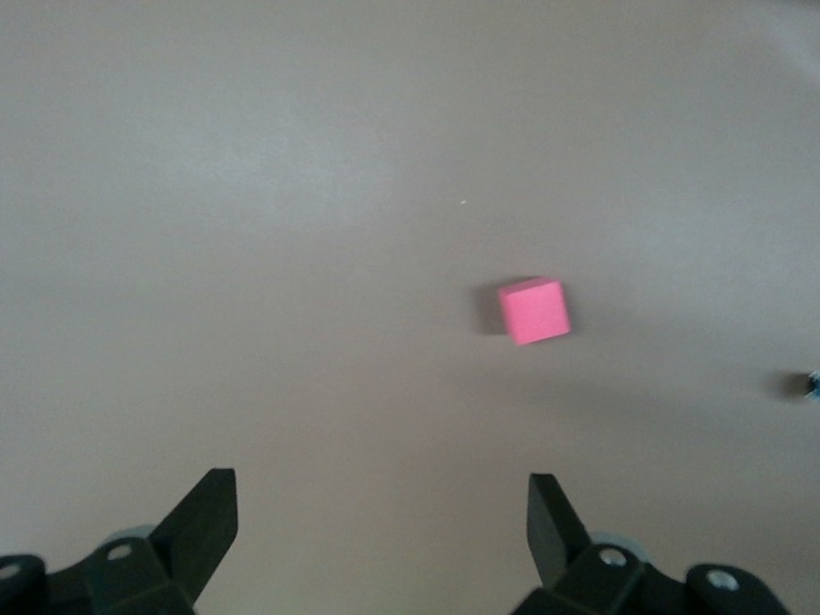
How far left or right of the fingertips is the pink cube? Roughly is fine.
142 mm right
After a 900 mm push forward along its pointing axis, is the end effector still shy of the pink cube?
no
